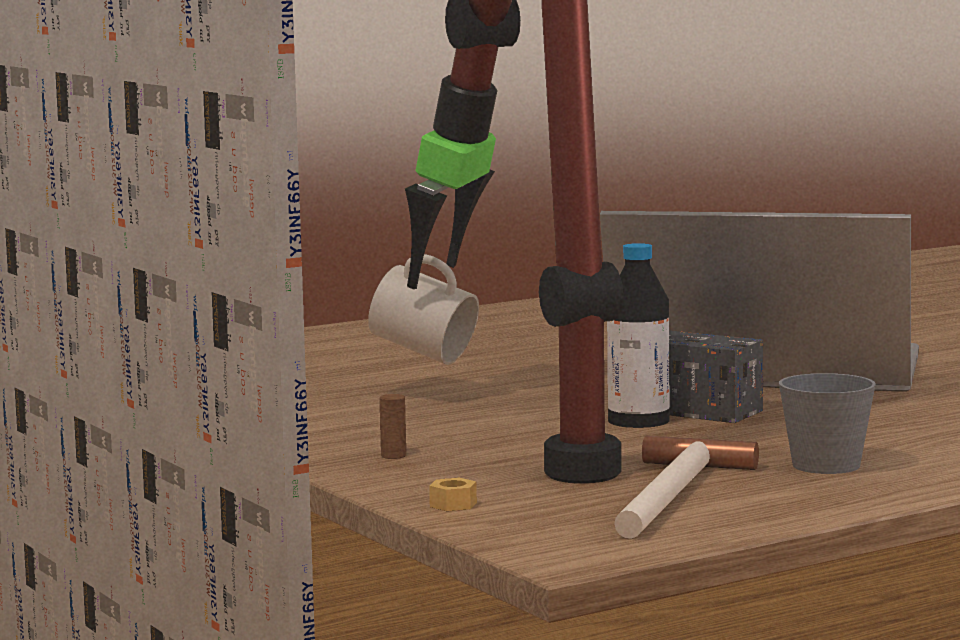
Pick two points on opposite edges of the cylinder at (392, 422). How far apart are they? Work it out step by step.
Physical span ~ 6.5 cm
Endpoints: (392, 394), (393, 458)
Span in the image = sqrt((393 - 392)**2 + (458 - 394)**2) = 64 px
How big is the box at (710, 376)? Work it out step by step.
Physical span ~ 10.0 cm
Endpoints: (669, 376), (762, 376)
Span in the image = 762 - 669 = 93 px
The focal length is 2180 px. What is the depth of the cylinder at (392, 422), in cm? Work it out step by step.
Distance from the camera = focal length * physical span / span in the image = 2180 * 6.5 / 64 = 221.4 cm
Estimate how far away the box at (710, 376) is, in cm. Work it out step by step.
Distance from the camera = focal length * physical span / span in the image = 2180 * 10.0 / 93 = 234.4 cm
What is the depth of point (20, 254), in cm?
202.1
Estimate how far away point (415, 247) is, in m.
2.34
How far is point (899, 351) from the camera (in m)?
2.41
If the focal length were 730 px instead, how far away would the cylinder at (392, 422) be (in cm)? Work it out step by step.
Distance from the camera = focal length * physical span / span in the image = 730 * 6.5 / 64 = 74.1 cm
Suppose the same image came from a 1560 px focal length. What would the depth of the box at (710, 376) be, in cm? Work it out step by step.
Distance from the camera = focal length * physical span / span in the image = 1560 * 10.0 / 93 = 167.7 cm
